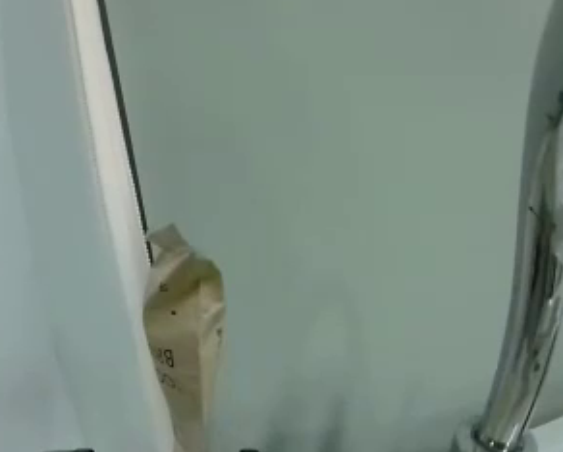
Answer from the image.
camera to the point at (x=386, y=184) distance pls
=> 32.8 centimeters
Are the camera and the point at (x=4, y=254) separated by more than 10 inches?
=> no
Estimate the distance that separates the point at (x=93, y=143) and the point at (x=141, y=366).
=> 24.4 centimeters
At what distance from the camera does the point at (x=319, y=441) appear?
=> 30.0 centimeters
